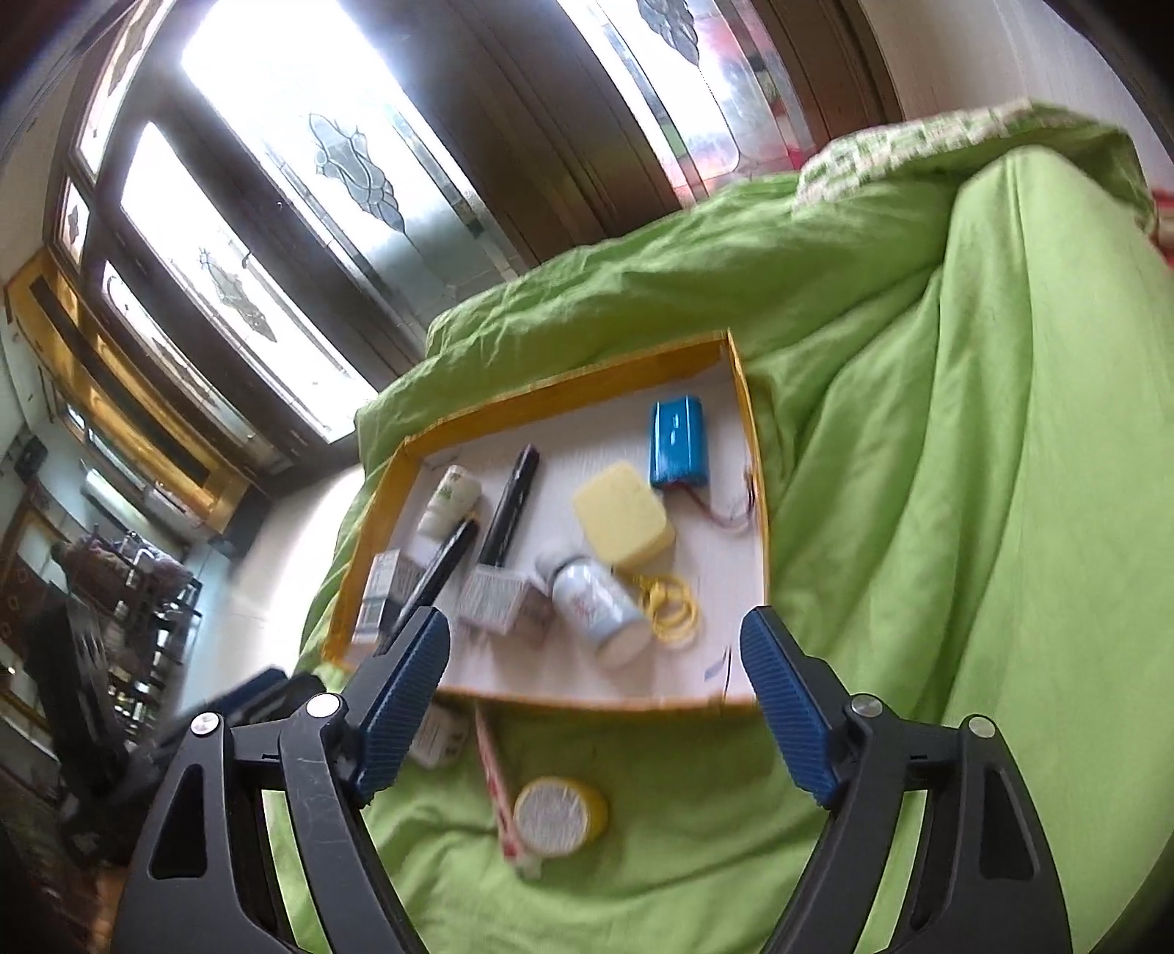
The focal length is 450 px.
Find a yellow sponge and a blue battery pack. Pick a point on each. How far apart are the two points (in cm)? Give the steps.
Yellow sponge: at (622, 514), depth ≈ 25.7 cm
Blue battery pack: at (679, 441), depth ≈ 26.9 cm
Offset across the image ≈ 5.7 cm
Depth offset = 26.9 - 25.7 = 1.2 cm
Straight-line distance = √(offset across the image² + depth offset²) = √(5.7² + 1.2²) = 5.8 cm
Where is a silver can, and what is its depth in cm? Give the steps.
Pixel: (599, 606)
Opposite edges: (567, 622), (618, 582)
Size in pixels = √((618 - 567)² + (622 - 582)²) = 65 px
Actual size ≈ 3.3 cm
Distance from the camera = focal length × actual size / size in pixels = 450 × 3.3 / 65 = 22.8 cm
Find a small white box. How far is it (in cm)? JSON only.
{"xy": [441, 734], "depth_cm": 23.7}
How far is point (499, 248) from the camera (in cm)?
101.4
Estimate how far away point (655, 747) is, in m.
0.19
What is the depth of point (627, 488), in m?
0.26
